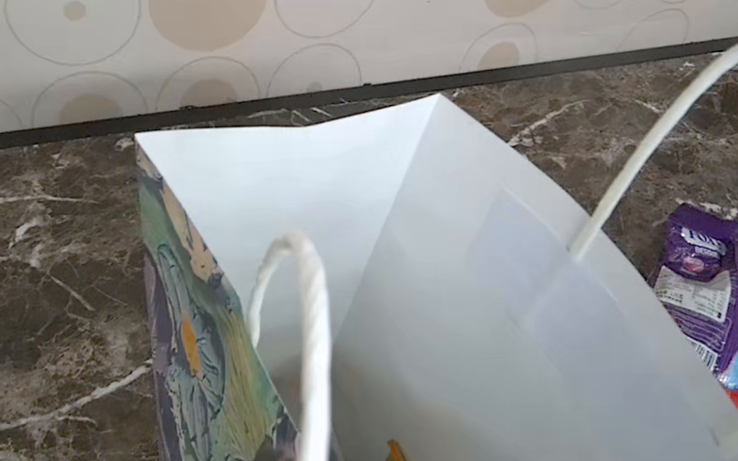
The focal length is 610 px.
Question: Tell me whether the point at <368, 431> is closer to the camera than the point at <604, 20>.
[A] Yes [B] No
Answer: [A] Yes

Question: Please identify which of the point at <703, 392> and the point at <303, 59> is nearest the camera.
[A] the point at <303, 59> [B] the point at <703, 392>
Answer: [B] the point at <703, 392>

Question: From this vantage point, how far off is the point at <193, 192>?
[A] 3.7 inches [B] 8.0 inches
Answer: [B] 8.0 inches

Question: How far is the point at <538, 215> located from the point at <604, 20>?
[A] 66.3 inches [B] 23.4 inches [C] 39.4 inches [D] 13.9 inches
Answer: [B] 23.4 inches

Question: Depth to the point at <538, 215>, please.
[A] 14.7 inches [B] 8.7 inches
Answer: [B] 8.7 inches

